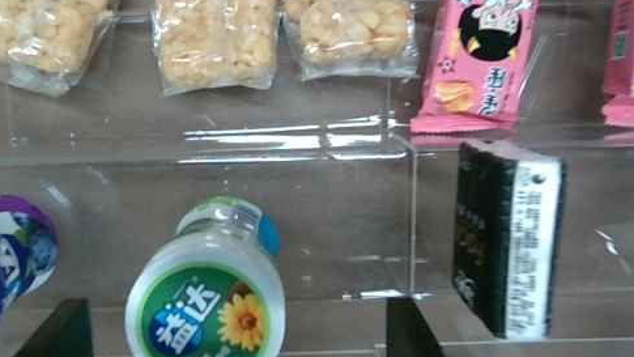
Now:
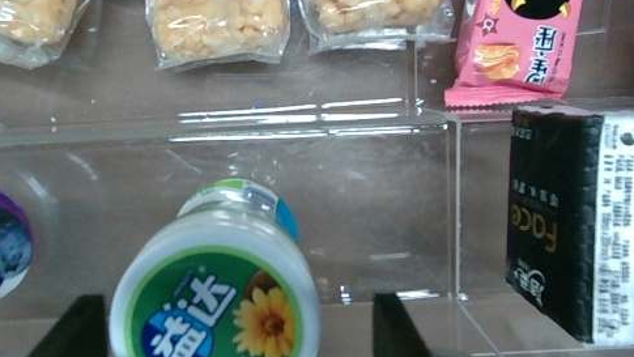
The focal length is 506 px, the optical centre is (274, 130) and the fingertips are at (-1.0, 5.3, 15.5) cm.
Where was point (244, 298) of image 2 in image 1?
[227, 301]
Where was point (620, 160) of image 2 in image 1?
[530, 195]
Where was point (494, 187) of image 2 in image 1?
[449, 203]
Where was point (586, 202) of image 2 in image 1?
[503, 228]
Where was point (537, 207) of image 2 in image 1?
[471, 228]
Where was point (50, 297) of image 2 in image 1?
[70, 290]
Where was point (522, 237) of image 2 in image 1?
[461, 250]
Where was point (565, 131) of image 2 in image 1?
[491, 170]
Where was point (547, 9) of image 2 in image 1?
[498, 53]
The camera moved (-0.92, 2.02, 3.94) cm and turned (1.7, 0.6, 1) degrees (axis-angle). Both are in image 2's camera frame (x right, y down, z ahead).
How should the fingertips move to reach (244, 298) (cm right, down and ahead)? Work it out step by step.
In image 1: (227, 301)
Lens distortion: small
Corrected for the turn = (227, 301) rotated by (-1.7, -0.6, -1) degrees = (224, 319)
Parallax in y = 319 - 298 = 21 px
Pixels from centre = 319 - 130 = 189 px
Depth = (focal length * move down - pixels from centre * move ahead) / parallax = (506 * 2.02 - 189 * 3.94) / 21 = (1022.12 - 744.66) / 21 = 277.46 / 21 = 13.2 cm
Right of the camera = (x - centre x) * depth / focal length = (244 - 274) * 13.2 / 506 = -0.8 cm
Down from the camera = (y - centre y) * depth / focal length = (298 - 130) * 13.2 / 506 = 4.4 cm
Offset = (right, down, depth) - fingertips = (-0.8, 4.4, 13.2) - (-1.0, 5.3, 15.5) = (0.2, -0.9, -2.3) cm
Would the fingertips close on that exact spot? maybe
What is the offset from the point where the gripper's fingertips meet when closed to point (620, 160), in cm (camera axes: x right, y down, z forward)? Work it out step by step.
In image 1: (530, 195)
Lens distortion: small
Corrected for the turn = (530, 195) rotated by (-1.7, -0.6, -1) degrees = (526, 206)
Parallax in x = 526 - 620 = -94 px
Pixels from centre = 526 - 274 = 252 px
Depth = (focal length * move right - pixels from centre * move ahead) / parallax = (506 * (-0.92) - 252 * 3.94) / (-94) = (-465.52 - 992.88) / (-94) = -1458.4 / (-94) = 15.5 cm
Right of the camera = (x - centre x) * depth / focal length = (620 - 274) * 15.5 / 506 = 10.6 cm
Down from the camera = (y - centre y) * depth / focal length = (160 - 130) * 15.5 / 506 = 0.9 cm
Offset = (right, down, depth) - fingertips = (10.6, 0.9, 15.5) - (-1.0, 5.3, 15.5) = (11.6, -4.4, 0.0) cm
Would the fingertips close on that exact spot? no
